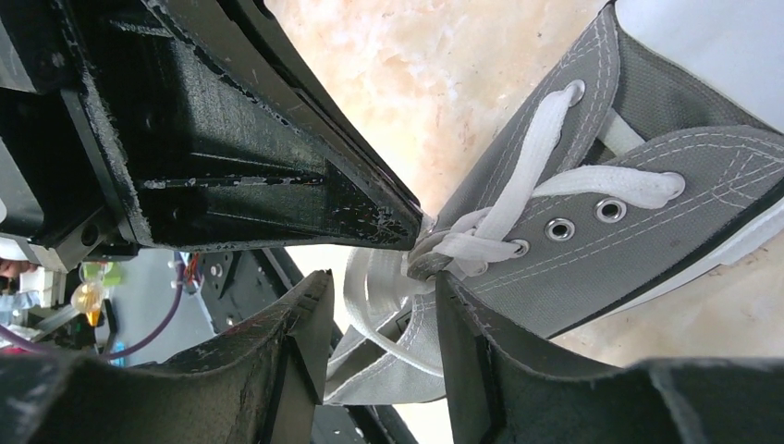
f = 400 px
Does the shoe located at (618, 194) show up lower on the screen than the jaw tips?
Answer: no
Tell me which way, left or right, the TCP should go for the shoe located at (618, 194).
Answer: right
